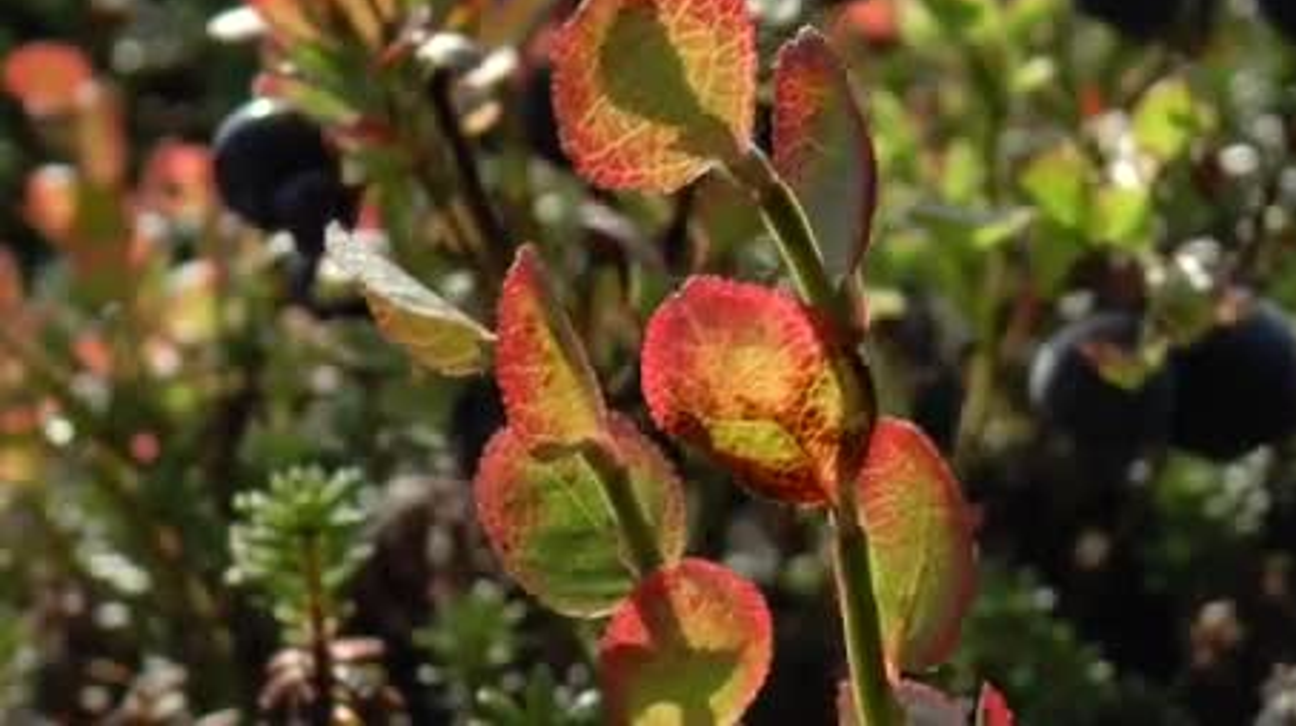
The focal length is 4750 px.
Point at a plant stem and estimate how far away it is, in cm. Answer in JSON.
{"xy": [470, 181], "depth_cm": 24.2}
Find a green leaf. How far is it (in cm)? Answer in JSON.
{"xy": [916, 544], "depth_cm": 18.6}
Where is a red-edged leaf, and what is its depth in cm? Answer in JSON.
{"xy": [825, 147], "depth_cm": 17.8}
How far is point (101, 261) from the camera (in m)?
0.285
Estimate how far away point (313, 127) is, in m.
0.252
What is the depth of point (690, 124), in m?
0.179
